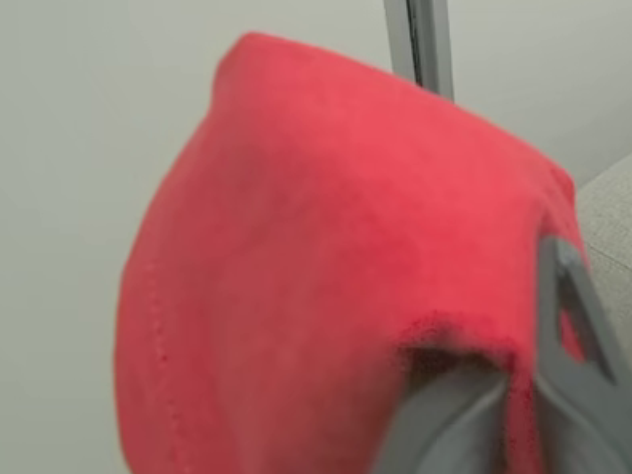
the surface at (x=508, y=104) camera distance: 0.85 meters
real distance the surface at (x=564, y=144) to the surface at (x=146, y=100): 0.51 meters
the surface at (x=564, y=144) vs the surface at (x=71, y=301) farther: the surface at (x=564, y=144)
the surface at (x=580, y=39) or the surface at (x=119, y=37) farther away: the surface at (x=580, y=39)
